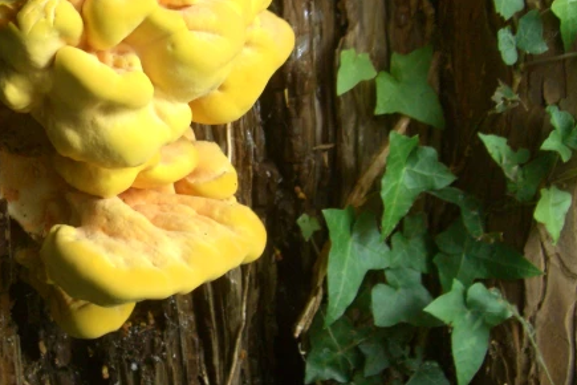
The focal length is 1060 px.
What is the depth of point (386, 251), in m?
0.468
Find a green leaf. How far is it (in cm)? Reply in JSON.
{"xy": [350, 256], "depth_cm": 46.5}
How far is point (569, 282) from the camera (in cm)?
45.0
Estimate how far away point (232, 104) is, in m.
0.409
